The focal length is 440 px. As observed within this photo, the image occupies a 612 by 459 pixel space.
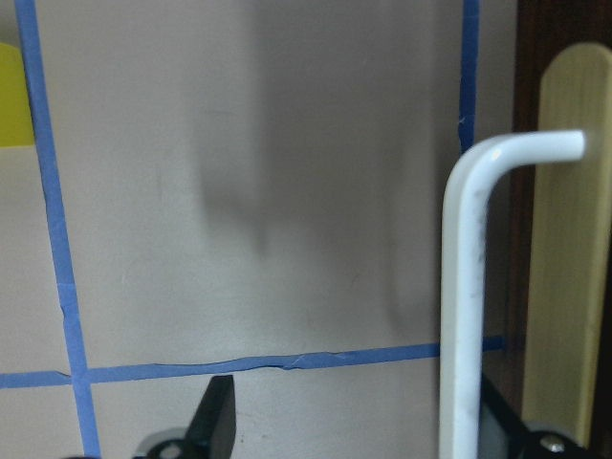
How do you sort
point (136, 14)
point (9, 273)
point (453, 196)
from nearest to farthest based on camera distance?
point (453, 196), point (136, 14), point (9, 273)

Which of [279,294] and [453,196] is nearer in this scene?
[453,196]

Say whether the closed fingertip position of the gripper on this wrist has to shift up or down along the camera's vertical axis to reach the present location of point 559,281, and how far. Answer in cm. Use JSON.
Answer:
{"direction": "up", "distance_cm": 3.9}

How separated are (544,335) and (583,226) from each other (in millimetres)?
46

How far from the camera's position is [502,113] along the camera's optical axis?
26.7cm

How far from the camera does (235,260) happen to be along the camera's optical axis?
269 millimetres

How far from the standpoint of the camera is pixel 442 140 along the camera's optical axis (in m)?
0.267

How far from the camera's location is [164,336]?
0.274 m

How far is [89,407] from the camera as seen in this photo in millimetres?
279

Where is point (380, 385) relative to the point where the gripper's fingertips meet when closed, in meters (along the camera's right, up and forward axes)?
(0.035, -0.046, 0.135)

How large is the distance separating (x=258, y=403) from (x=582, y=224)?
22.0 centimetres

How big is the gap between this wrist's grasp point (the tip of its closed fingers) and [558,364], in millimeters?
80

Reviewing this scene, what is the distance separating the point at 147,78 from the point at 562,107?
0.662ft

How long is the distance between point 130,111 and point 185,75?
36 mm

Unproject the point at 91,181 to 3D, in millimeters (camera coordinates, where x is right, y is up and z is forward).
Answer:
(-123, 28, 251)

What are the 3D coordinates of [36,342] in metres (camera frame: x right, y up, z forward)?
(-0.164, -0.067, 0.267)

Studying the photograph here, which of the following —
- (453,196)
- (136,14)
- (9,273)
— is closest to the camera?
(453,196)

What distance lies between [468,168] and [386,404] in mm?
203

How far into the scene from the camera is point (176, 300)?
27.0 centimetres

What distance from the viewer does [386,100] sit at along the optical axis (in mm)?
259

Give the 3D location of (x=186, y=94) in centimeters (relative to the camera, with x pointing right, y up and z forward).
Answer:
(-6.8, 7.6, 24.7)

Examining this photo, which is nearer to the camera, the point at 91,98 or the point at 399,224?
the point at 91,98

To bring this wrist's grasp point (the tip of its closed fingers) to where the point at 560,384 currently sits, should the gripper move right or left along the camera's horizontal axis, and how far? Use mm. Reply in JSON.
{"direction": "right", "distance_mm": 80}

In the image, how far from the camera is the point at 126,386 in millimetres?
278

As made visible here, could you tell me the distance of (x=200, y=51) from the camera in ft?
0.797

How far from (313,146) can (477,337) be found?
0.485 ft
